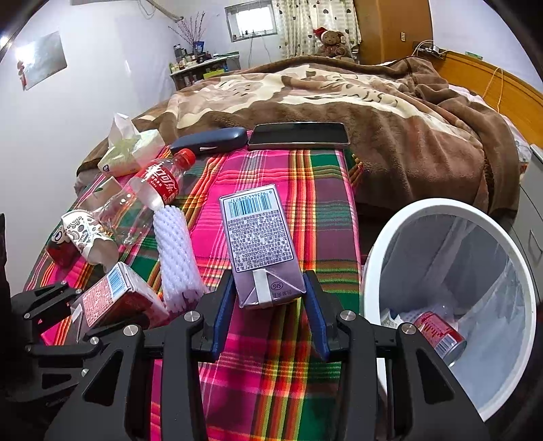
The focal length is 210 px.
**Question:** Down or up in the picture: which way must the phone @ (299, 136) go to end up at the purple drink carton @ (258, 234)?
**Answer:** Down.

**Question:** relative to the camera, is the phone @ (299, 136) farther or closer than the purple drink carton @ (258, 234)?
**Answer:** Farther.

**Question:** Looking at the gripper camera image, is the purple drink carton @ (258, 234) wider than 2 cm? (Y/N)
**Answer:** Y.

